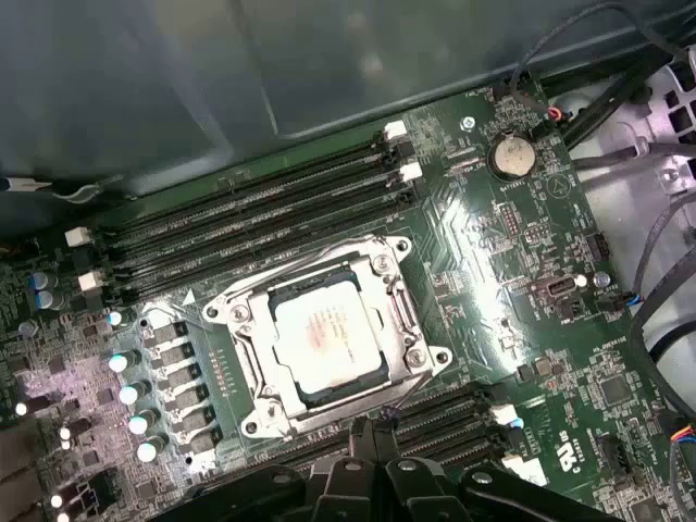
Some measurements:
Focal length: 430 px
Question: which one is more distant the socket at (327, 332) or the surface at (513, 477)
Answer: The socket at (327, 332), it's more distant.

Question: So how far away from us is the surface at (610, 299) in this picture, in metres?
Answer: Approximately 0.211 metres.

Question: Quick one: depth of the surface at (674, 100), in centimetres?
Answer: Somewhere near 22.0 centimetres.

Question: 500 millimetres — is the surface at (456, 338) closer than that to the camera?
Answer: Yes

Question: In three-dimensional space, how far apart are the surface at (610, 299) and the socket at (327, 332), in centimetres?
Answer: Around 14.0 centimetres, point to point.

